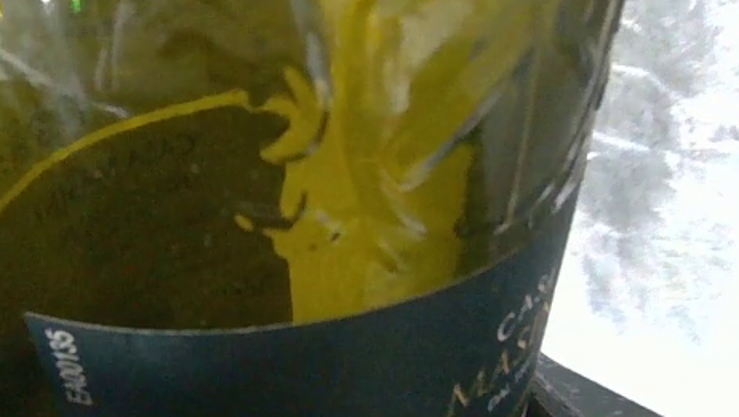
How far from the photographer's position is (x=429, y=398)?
0.062 metres

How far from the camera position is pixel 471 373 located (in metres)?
0.065

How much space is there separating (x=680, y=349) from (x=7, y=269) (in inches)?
11.25

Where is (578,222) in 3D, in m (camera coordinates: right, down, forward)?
(0.090, 0.007, 0.308)

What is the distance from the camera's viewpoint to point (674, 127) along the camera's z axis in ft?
0.945

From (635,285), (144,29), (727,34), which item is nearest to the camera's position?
(144,29)

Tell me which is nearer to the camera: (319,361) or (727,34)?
(319,361)

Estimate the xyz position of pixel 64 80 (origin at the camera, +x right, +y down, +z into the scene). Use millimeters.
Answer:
(-23, -9, 50)

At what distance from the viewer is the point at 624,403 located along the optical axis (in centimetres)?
10.0

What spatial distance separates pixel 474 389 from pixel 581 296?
0.846 feet

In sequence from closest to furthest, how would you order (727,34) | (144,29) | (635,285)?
(144,29), (727,34), (635,285)

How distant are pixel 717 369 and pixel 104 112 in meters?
0.290

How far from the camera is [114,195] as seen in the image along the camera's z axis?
0.173 ft

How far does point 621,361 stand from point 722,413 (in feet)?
0.135

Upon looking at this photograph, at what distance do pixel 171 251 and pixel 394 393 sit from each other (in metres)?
0.023

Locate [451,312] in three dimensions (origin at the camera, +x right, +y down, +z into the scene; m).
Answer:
(0.007, 0.009, 0.059)

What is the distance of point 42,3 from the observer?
47 mm

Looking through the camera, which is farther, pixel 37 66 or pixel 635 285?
pixel 635 285

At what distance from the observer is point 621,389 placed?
0.303m

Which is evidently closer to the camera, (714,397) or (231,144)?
(231,144)

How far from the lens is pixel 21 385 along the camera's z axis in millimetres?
65

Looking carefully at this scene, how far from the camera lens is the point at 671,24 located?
287 mm

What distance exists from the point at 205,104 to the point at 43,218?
1.8 cm
